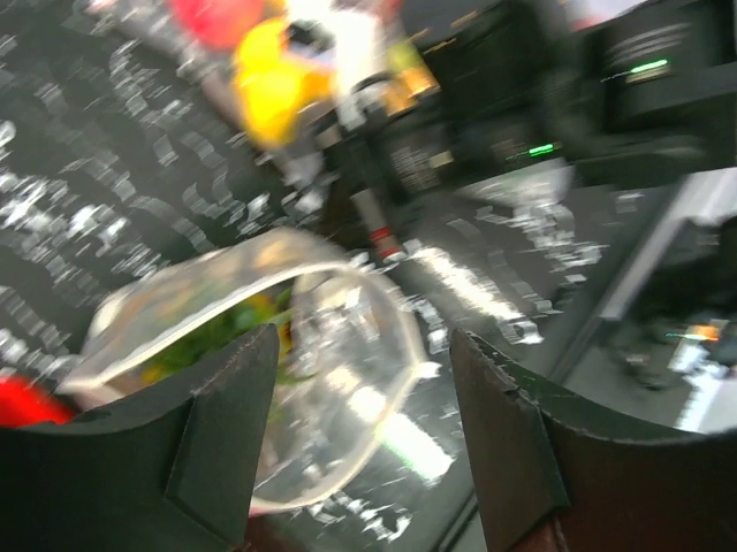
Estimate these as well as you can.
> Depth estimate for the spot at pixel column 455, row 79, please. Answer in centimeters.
Close to 21.0 cm.
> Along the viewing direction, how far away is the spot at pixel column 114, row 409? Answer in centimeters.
Maybe 7.8 cm.
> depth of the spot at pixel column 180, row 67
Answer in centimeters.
Roughly 44.7 cm.
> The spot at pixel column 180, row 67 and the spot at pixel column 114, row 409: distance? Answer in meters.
approx 0.462 m
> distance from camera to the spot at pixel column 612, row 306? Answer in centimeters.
I'd say 46.1 cm.
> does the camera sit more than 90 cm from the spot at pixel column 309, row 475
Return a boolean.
false
